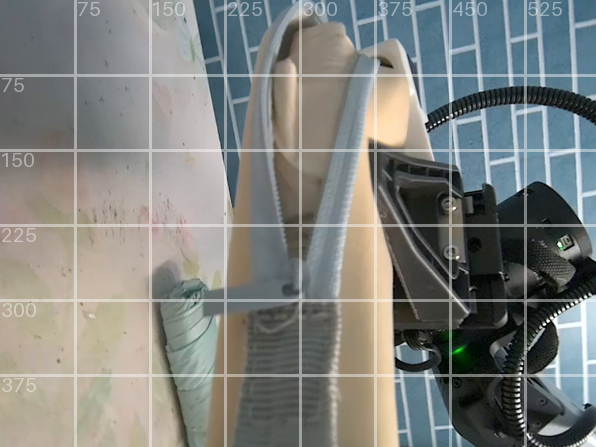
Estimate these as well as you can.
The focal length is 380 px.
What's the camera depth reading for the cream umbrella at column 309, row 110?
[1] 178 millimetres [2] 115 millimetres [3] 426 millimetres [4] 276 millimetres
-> 2
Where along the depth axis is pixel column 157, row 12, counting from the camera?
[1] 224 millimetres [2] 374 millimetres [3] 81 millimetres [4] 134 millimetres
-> 2
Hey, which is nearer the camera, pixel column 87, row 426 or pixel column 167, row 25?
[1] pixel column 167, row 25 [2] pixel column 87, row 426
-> 2
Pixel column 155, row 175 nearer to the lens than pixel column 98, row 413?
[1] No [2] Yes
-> 1
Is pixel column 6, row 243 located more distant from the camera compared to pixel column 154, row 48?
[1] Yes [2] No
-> 2
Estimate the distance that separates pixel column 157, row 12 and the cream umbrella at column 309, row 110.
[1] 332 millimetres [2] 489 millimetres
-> 1
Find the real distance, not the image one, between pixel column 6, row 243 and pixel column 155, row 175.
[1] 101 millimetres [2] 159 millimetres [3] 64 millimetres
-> 2
